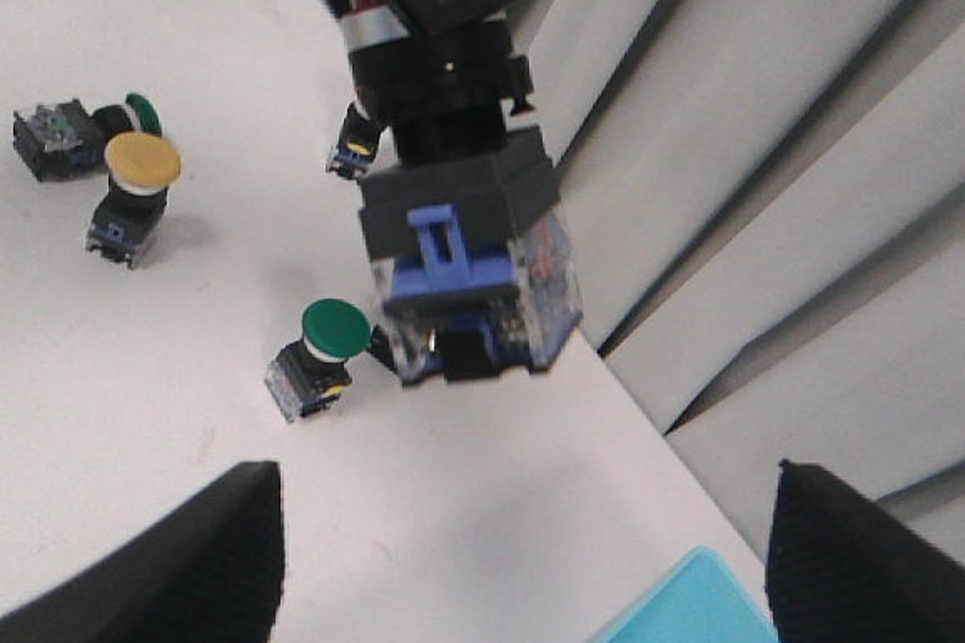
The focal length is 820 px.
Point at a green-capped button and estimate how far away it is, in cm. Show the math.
Position in the image: (336, 326)
Edges: (312, 303), (360, 352)
Span in the image = √((360 - 312)² + (352 - 303)²) = 69 px
True span ≈ 3.8 cm
Distance = focal length · true span / span in the image = 820 · 3.8 / 69 = 45.2 cm
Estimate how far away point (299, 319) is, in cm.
54.1
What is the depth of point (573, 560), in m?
0.544
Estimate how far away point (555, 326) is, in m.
0.258
